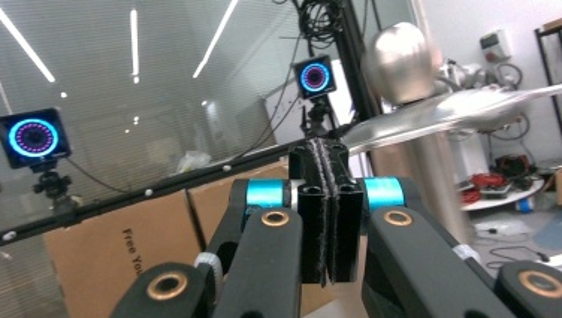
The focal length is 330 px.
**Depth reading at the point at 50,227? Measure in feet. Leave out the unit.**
2.8

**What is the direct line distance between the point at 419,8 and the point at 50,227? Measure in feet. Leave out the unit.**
11.7

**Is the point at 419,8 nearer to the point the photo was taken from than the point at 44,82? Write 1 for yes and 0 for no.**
0

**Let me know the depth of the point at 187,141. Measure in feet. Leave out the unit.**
8.5

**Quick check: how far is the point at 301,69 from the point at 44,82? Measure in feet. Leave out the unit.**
6.6

